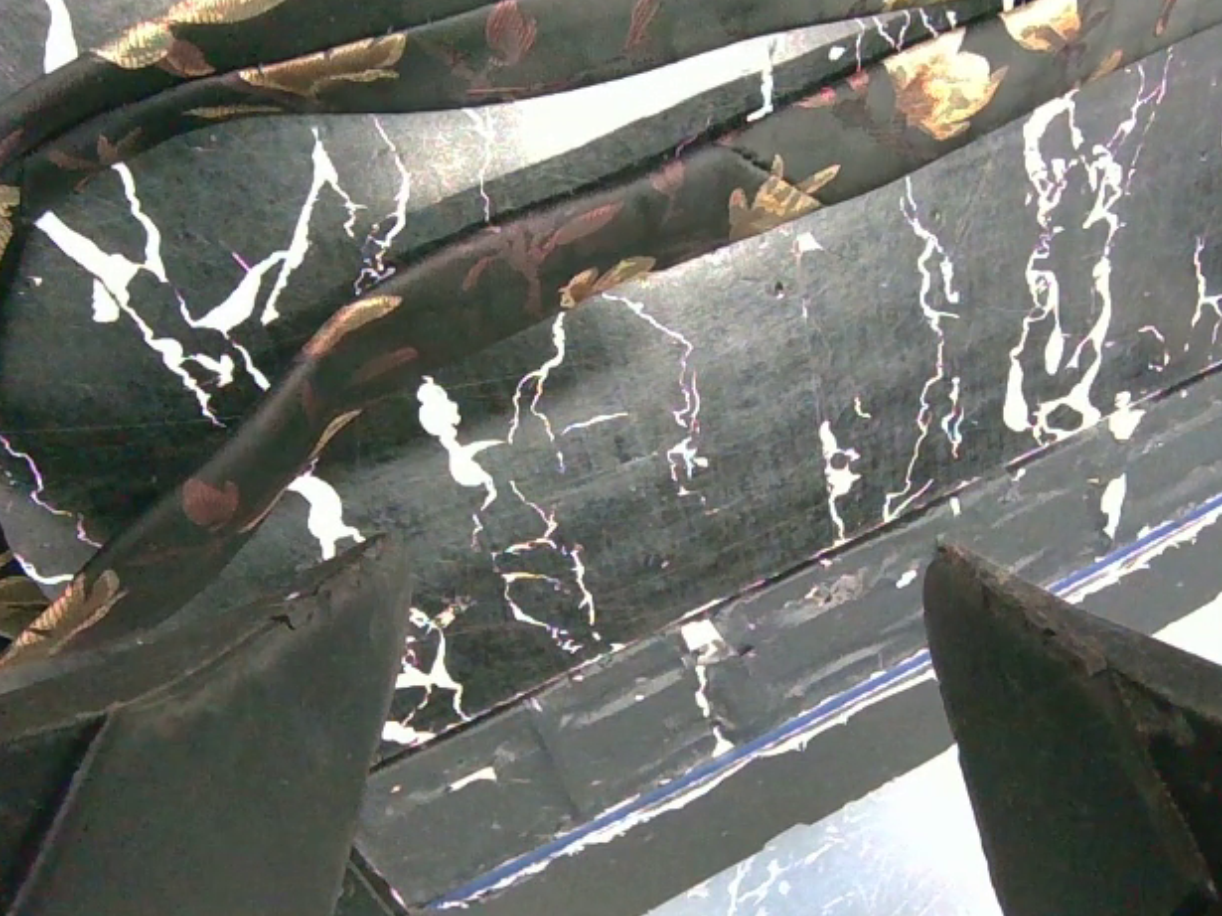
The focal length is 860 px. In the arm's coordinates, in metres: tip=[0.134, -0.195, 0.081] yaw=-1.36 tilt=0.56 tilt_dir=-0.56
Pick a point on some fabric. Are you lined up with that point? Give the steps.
Fabric: at (293, 40)
Where the gripper would land: (553, 407)
Gap right in the picture ≈ -0.044 m
Gap up in the picture ≈ 0.081 m
Picture right, in the arm's axes = (cos(yaw), sin(yaw)) = (cos(-1.36), sin(-1.36)) = (0.209, -0.978)
Picture up, in the arm's axes = (-sin(yaw), cos(yaw)) = (0.978, 0.209)
Move = gap right * picture right + gap up * picture up = -0.044 * (0.209, -0.978) + 0.081 * (0.978, 0.209) = (0.070, 0.060) m
New position = tip + move = (0.134, -0.195) + (0.070, 0.060) = (0.204, -0.135) m
Distance to move = sqrt(0.070^2 + 0.060^2) = 0.092 m
Lined up (within 0.02 m)? 0.092 >= 0.02, so no
